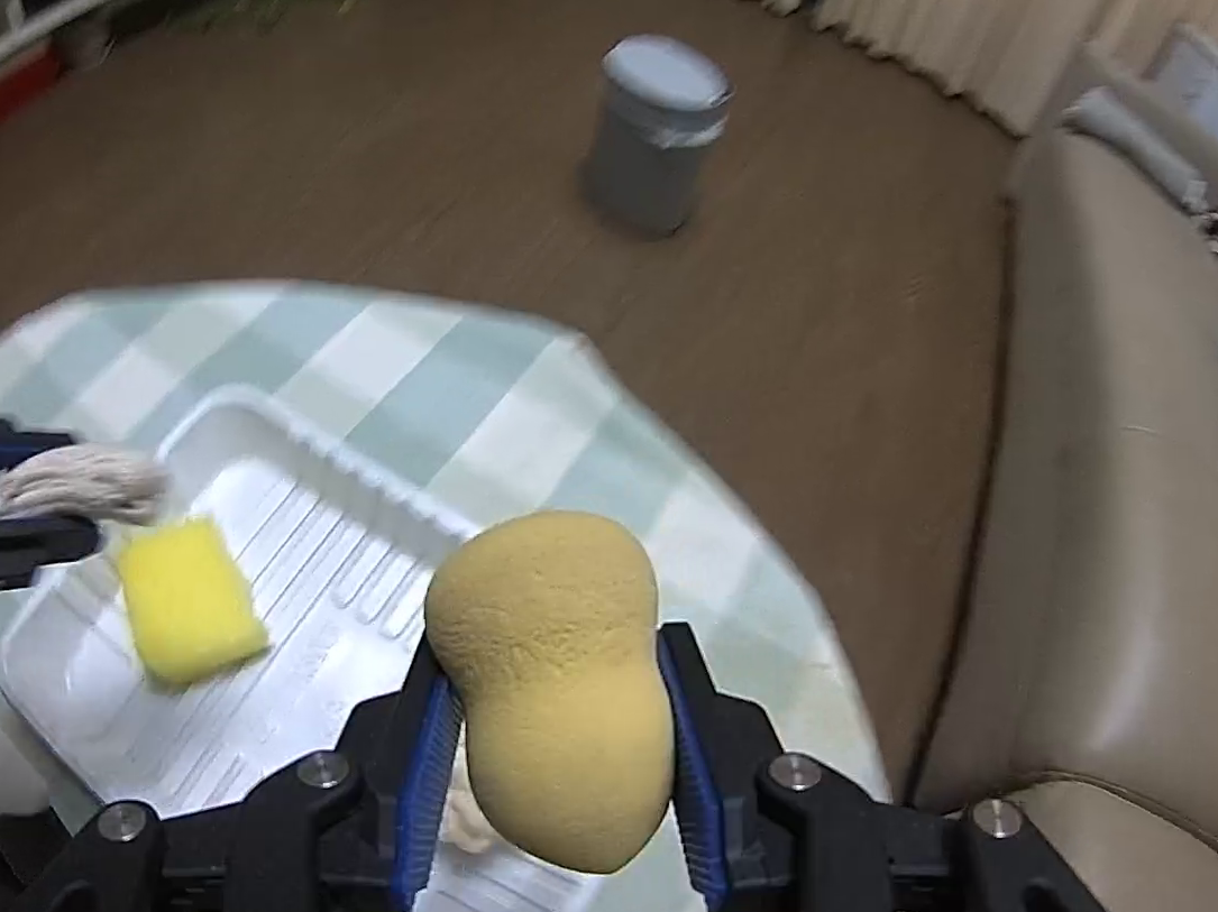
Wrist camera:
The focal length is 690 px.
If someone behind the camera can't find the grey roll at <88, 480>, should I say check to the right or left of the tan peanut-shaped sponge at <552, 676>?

left

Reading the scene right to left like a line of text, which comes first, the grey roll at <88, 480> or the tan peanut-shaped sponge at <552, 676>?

the tan peanut-shaped sponge

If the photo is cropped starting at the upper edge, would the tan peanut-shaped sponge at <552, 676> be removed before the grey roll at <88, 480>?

no

